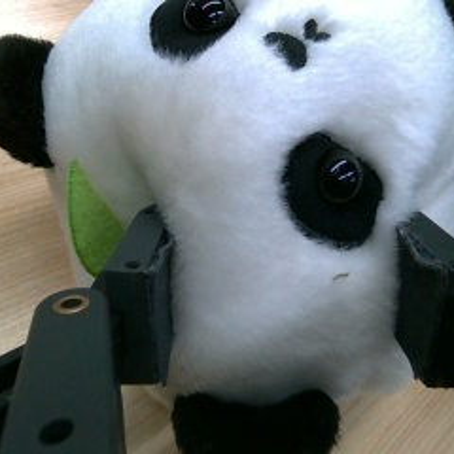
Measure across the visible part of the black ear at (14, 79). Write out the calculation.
True span: about 3.4 cm
Endpoints: (14, 36), (14, 157)
Span in the image = 157 - 36 = 121 px
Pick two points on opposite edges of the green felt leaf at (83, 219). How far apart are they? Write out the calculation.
True span: about 1.2 cm
Endpoints: (70, 228), (106, 204)
Span in the image = sqrt((106 - 70)^2 + (228 - 204)^2) = 43 px
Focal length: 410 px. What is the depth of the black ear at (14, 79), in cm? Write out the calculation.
Depth = focal length * true span / span in the image = 410 * 3.4 / 121 = 11.5 cm
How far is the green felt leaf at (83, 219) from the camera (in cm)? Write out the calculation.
Depth = focal length * true span / span in the image = 410 * 1.2 / 43 = 11.4 cm
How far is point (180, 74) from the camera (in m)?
0.090
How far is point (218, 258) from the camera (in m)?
0.092
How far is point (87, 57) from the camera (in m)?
0.104
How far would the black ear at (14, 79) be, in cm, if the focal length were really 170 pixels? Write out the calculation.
Depth = focal length * true span / span in the image = 170 * 3.4 / 121 = 4.8 cm
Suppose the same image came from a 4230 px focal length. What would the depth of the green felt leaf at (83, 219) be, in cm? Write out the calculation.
Depth = focal length * true span / span in the image = 4230 * 1.2 / 43 = 118.0 cm
